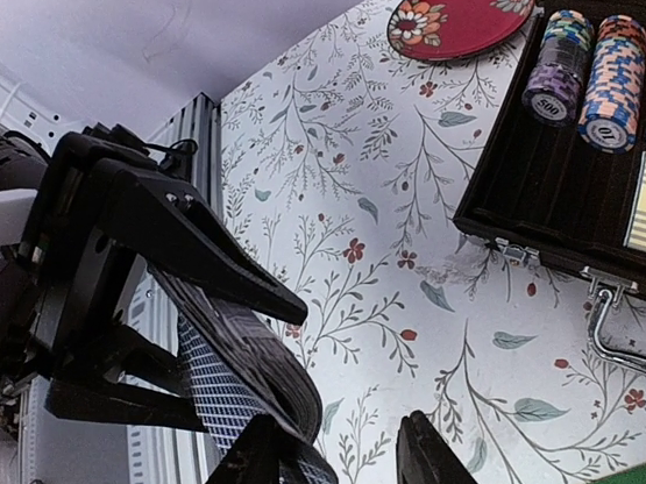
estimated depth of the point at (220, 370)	110 millimetres.
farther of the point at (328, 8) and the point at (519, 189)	The point at (328, 8).
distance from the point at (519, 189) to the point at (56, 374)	268 millimetres.
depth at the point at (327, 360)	278 millimetres.
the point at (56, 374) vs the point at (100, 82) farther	The point at (100, 82).
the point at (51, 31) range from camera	456 millimetres.
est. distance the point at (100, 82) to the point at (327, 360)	579 millimetres.
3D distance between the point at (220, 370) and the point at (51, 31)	635 millimetres.
